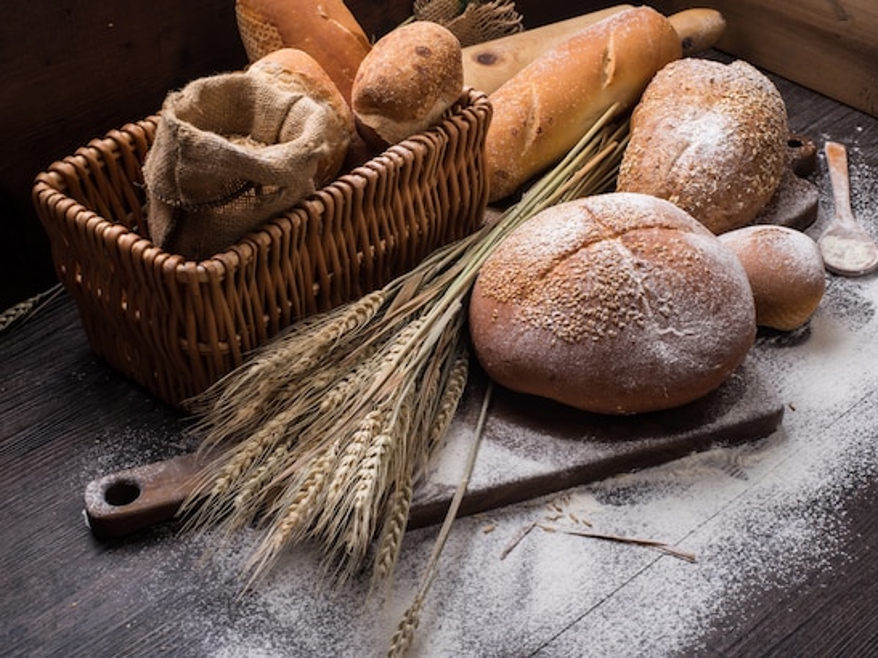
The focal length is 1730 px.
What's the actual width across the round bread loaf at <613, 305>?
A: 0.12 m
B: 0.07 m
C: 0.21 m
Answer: C: 0.21 m
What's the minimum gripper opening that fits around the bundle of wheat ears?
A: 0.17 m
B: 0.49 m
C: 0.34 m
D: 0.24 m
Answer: A: 0.17 m
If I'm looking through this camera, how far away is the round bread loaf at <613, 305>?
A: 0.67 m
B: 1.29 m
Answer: B: 1.29 m
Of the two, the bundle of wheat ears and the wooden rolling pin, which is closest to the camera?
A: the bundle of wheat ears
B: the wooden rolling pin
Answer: A: the bundle of wheat ears
